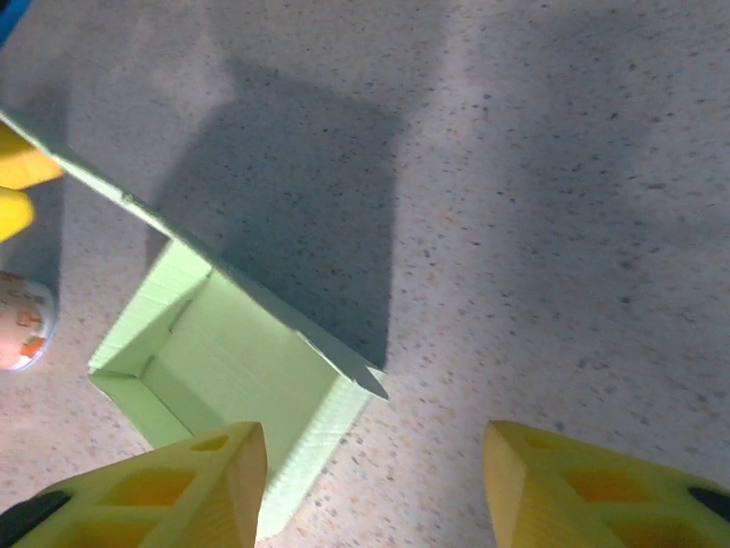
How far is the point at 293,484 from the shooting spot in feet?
0.713

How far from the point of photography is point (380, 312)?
0.841 ft

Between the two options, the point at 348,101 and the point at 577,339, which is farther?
the point at 348,101

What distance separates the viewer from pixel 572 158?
9.52 inches

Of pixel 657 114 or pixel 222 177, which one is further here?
pixel 222 177

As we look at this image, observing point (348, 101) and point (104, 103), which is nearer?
point (348, 101)

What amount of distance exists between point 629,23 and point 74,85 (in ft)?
1.618

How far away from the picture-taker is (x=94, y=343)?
0.333 meters

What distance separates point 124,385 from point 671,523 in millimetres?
299

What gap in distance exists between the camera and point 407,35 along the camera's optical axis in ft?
1.014

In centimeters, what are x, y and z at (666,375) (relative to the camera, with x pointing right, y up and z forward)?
(13.4, -4.3, 19.8)

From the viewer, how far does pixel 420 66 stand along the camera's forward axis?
0.297 metres

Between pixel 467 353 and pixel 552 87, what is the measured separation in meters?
0.162

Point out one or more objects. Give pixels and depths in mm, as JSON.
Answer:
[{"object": "box", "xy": [229, 365], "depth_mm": 282}]

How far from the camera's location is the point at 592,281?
0.220 meters

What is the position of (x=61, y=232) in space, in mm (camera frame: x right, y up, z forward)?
(-268, 41, 387)

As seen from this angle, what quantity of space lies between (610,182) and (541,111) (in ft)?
0.194

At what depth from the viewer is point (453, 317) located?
24.0 centimetres
